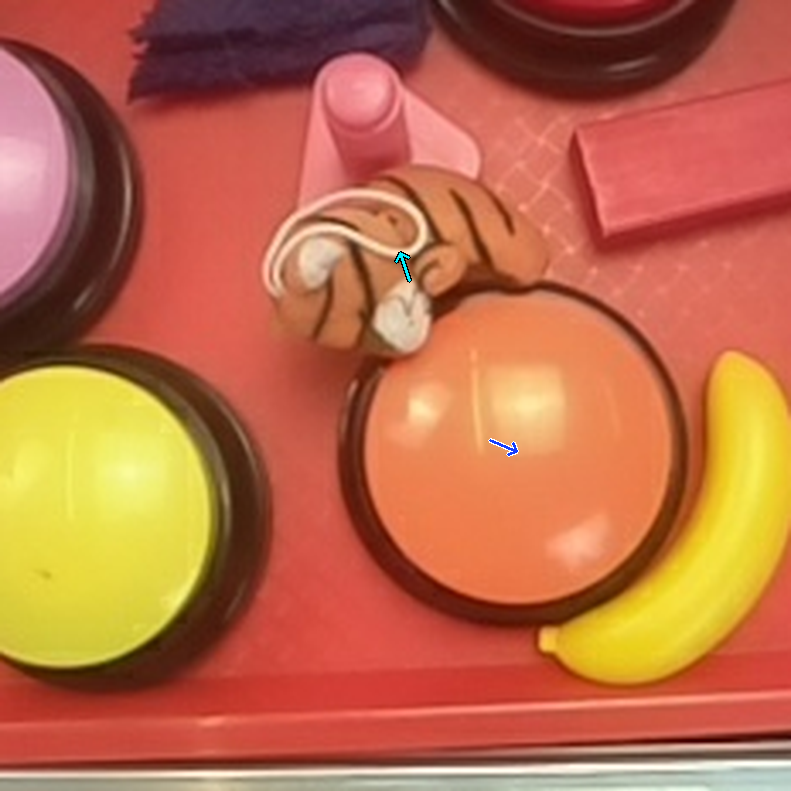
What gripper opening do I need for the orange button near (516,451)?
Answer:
7.9 cm.
